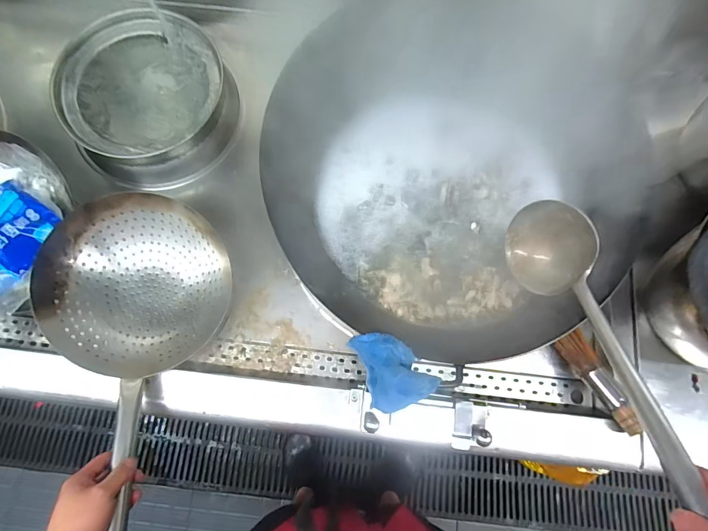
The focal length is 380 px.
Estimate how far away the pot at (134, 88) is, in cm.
74.6
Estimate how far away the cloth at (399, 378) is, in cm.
48.0
